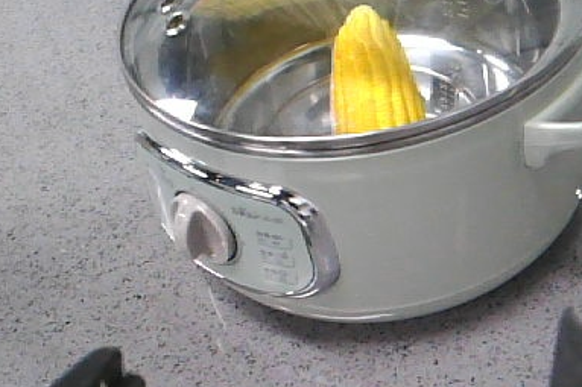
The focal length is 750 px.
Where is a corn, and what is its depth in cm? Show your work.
Location: (377, 96)
Endpoints: (333, 72), (407, 62)
Span in the image = √((407 − 333)² + (72 − 62)²) = 75 px
Actual span ≈ 4.2 cm
Distance = focal length × actual span ÷ span in the image = 750 × 4.2 ÷ 75 = 42.0 cm
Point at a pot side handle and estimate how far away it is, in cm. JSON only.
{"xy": [549, 137], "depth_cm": 31.1}
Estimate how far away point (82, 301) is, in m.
0.45
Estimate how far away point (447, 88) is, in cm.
43.3
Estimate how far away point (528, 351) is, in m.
0.38
